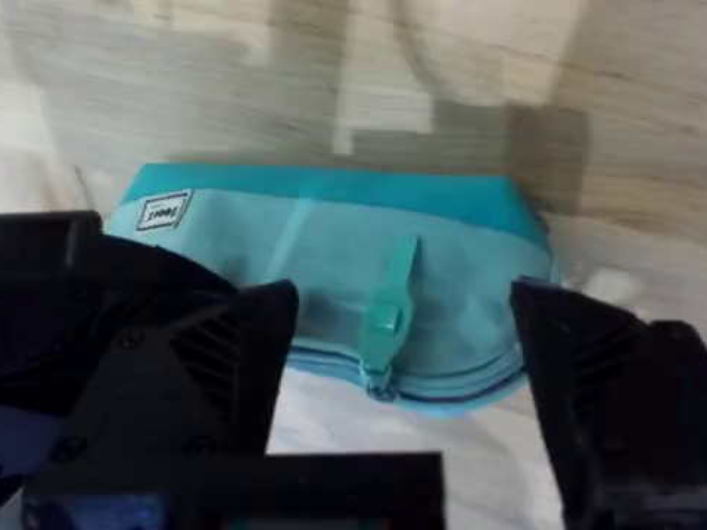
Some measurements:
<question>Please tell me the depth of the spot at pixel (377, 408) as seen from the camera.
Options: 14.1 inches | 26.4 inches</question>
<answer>14.1 inches</answer>
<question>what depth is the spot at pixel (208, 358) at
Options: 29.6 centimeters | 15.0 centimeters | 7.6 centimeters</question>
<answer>15.0 centimeters</answer>
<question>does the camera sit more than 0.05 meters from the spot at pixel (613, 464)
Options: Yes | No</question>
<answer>Yes</answer>
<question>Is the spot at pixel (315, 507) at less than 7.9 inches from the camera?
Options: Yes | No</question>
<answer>Yes</answer>
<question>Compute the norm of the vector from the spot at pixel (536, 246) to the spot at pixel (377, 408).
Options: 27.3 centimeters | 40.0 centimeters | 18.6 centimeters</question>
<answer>18.6 centimeters</answer>
